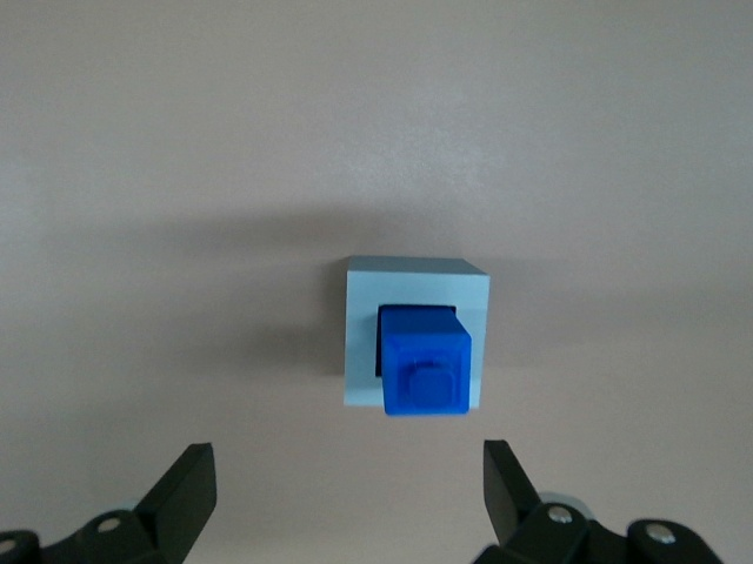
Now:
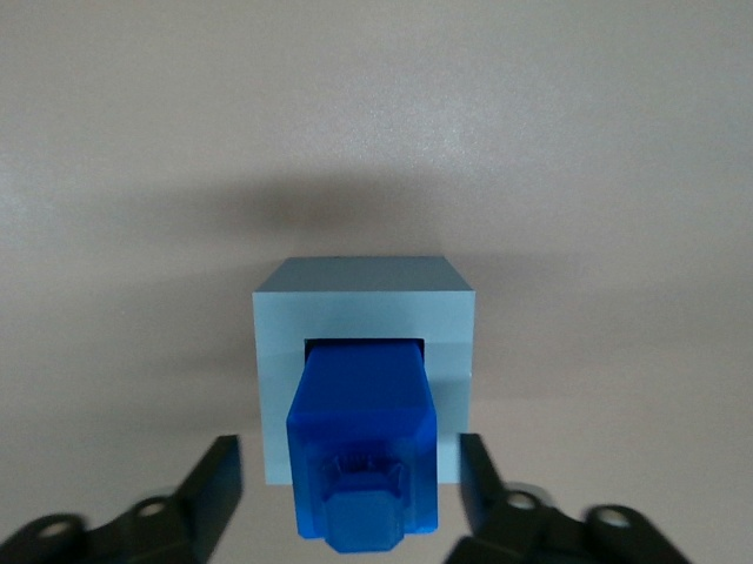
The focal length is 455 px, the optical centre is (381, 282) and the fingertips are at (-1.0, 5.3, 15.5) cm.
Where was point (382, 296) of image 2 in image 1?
[431, 277]
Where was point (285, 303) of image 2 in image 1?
[368, 279]
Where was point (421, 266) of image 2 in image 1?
[449, 263]
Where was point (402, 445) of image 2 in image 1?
[452, 357]
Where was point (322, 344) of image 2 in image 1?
[390, 308]
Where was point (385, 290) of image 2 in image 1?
[433, 273]
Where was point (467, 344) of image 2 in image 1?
[484, 311]
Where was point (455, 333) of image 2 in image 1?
[477, 302]
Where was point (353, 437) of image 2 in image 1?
[424, 348]
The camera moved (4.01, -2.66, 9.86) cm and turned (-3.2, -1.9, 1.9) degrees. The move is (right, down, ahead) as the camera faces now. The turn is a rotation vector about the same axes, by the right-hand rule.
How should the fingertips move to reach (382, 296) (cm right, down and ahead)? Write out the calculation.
Match in image 1: (431, 277)
Lens distortion: small
Without the rotation = (431, 277) rotated by (3.2, 1.9, -1.9) degrees = (446, 250)
Parallax in x = 446 − 382 = 64 px
Pixels from centre = 446 − 381 = 65 px
Depth = (focal length × move right − pixels from centre × move ahead) / parallax = (455 × 4.01 − 65 × 9.86) / 64 = (1824.55 − 640.9) / 64 = 1183.65 / 64 = 18.5 cm
Right of the camera = (x − centre x) × depth / focal length = (382 − 381) × 18.5 / 455 = 0.0 cm
Down from the camera = (y − centre y) × depth / focal length = (296 − 282) × 18.5 / 455 = 0.6 cm
Offset = (right, down, depth) − fingertips = (0.0, 0.6, 18.5) − (-1.0, 5.3, 15.5) = (1.0, -4.7, 3.0) cm
If I closed now, would that point be between the fingertips? no
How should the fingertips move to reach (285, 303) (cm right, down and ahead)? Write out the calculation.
Match in image 1: (368, 279)
Lens distortion: small
Without the rotation = (368, 279) rotated by (3.2, 1.9, -1.9) degrees = (383, 254)
Parallax in x = 383 − 285 = 98 px
Pixels from centre = 383 − 381 = 2 px
Depth = (focal length × move right − pixels from centre × move ahead) / parallax = (455 × 4.01 − 2 × 9.86) / 98 = (1824.55 − 19.72) / 98 = 1804.83 / 98 = 18.4 cm
Right of the camera = (x − centre x) × depth / focal length = (285 − 381) × 18.4 / 455 = -3.9 cm
Down from the camera = (y − centre y) × depth / focal length = (303 − 282) × 18.4 / 455 = 0.8 cm
Offset = (right, down, depth) − fingertips = (-3.9, 0.8, 18.4) − (-1.0, 5.3, 15.5) = (-2.9, -4.5, 2.9) cm
If I closed now, would that point be between the fingertips? no
